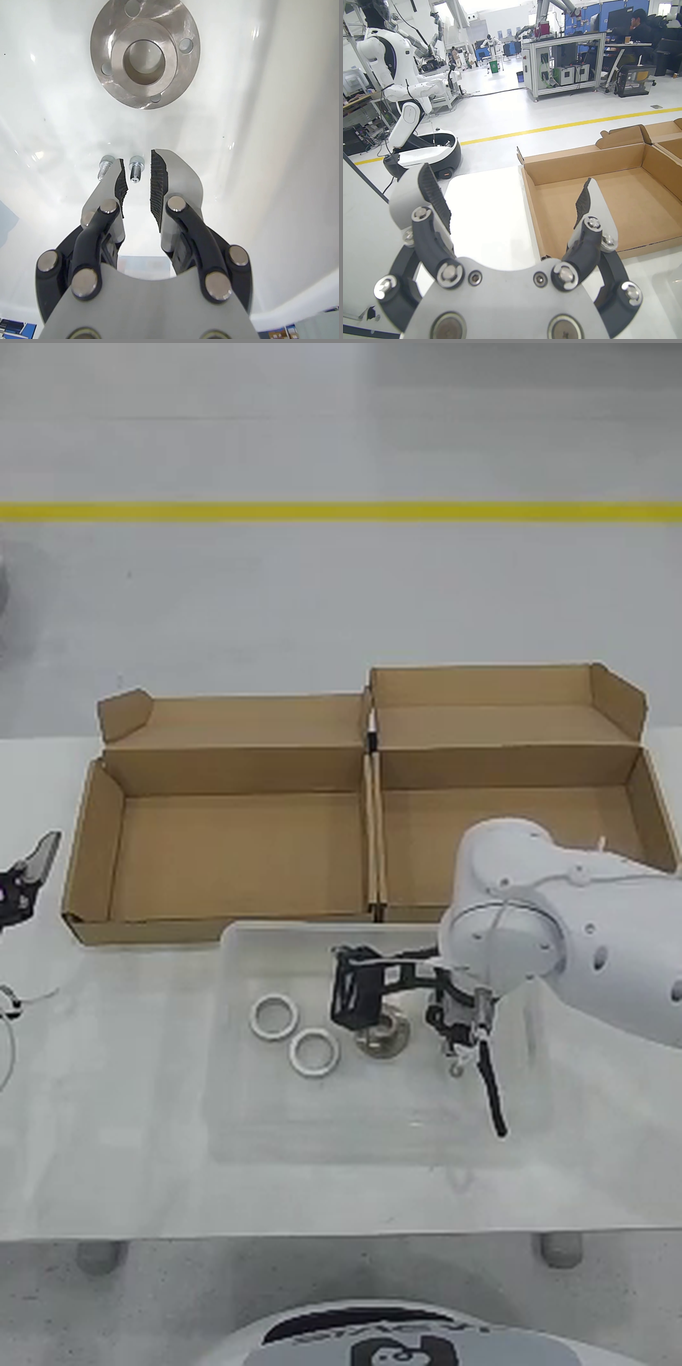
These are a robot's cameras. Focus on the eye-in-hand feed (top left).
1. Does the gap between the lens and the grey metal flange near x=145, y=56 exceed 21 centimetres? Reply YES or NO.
NO.
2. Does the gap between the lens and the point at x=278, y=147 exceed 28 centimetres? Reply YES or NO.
NO.
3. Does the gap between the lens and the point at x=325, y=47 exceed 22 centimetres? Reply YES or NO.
NO.
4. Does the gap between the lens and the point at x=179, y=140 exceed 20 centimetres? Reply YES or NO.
NO.
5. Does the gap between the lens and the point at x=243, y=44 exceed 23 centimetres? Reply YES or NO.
NO.
